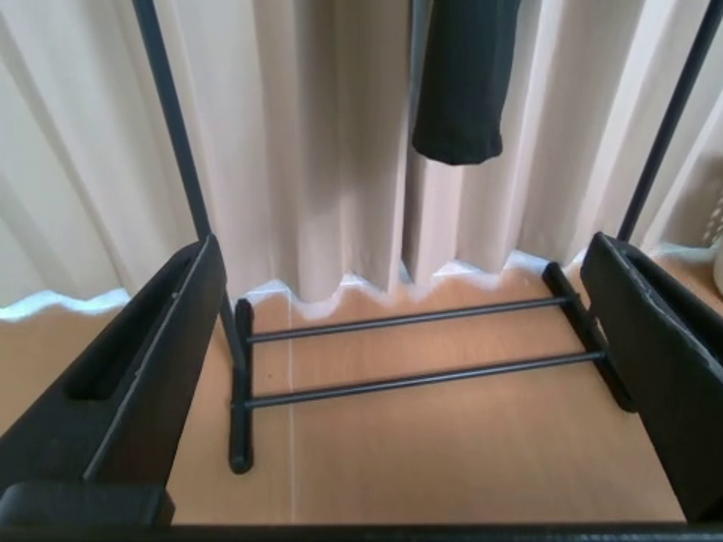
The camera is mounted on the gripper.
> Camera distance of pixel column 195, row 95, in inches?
About 33.6 in from the camera.
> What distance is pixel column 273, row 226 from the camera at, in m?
Close to 1.085 m.
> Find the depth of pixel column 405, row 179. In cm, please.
I'd estimate 101.6 cm.
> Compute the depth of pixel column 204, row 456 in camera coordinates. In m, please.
It's roughly 0.908 m from the lens.
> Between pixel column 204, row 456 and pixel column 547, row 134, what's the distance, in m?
Roughly 0.951 m.
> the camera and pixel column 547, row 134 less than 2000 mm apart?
yes
